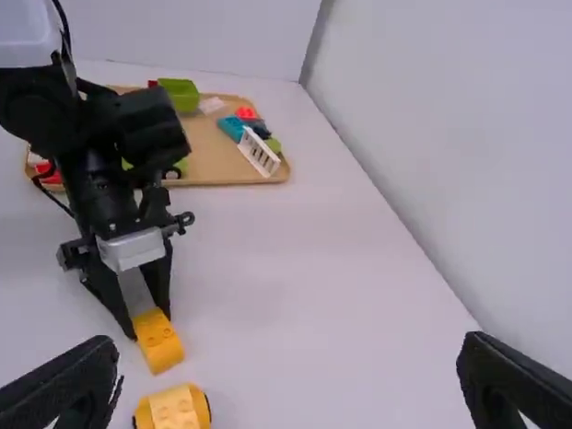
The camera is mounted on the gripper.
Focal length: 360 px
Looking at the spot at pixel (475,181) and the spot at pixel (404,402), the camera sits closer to the spot at pixel (404,402).
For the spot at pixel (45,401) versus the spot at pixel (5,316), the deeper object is the spot at pixel (5,316).
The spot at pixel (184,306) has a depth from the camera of 39.3 centimetres.
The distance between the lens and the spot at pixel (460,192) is 54.4 centimetres.
